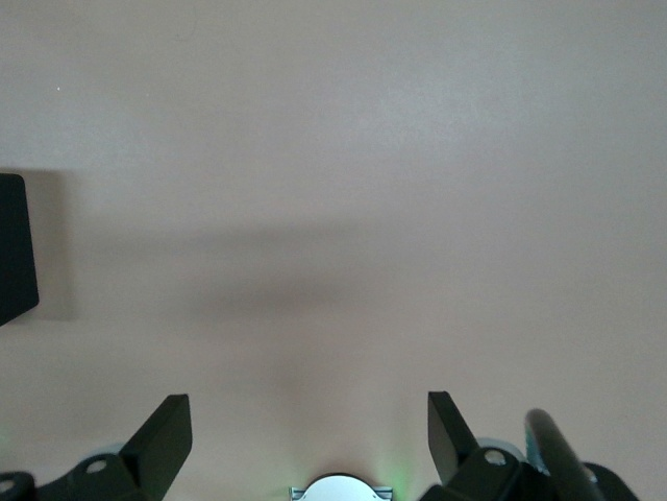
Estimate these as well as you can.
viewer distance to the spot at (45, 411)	739 mm.
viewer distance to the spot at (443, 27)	555 mm.
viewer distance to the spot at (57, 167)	637 mm.
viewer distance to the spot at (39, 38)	596 mm.
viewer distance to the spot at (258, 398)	701 mm.
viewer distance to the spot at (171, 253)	654 mm.
